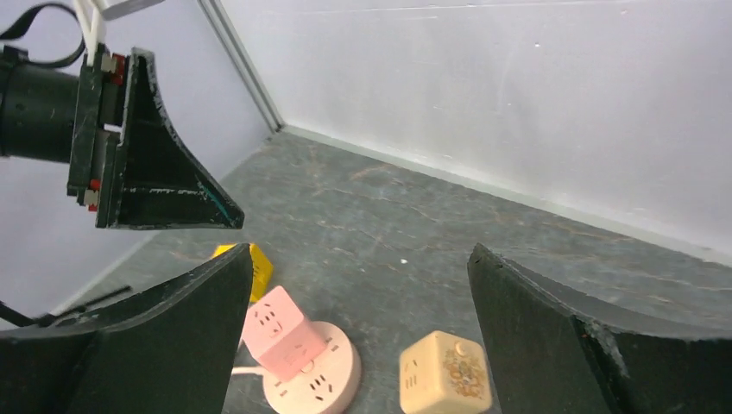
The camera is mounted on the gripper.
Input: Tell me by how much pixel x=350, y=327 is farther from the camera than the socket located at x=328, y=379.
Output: 67 mm
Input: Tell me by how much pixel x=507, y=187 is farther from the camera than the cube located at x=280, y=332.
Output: 157 mm
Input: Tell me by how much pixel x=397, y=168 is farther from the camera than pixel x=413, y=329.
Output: 202 mm
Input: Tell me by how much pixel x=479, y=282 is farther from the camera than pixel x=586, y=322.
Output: 61 mm
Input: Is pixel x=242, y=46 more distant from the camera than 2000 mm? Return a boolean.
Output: false
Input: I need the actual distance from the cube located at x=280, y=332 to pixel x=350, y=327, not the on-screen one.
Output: 105 mm
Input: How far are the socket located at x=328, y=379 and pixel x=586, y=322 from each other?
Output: 339 mm
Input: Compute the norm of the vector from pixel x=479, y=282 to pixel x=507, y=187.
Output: 409 mm
